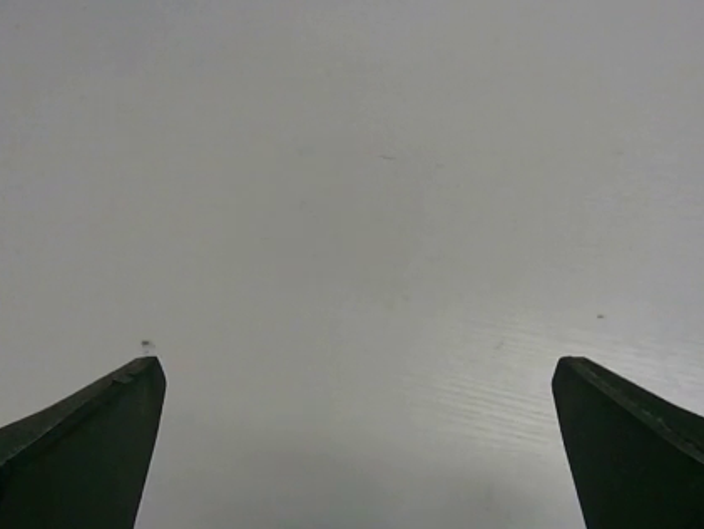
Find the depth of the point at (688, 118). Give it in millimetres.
About 426 mm.

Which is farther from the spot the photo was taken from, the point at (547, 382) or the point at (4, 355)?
The point at (4, 355).

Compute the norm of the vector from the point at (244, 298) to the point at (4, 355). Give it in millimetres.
About 181 mm.

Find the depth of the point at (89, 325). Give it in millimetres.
About 461 mm.

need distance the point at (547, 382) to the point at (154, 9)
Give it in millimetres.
About 412 mm.

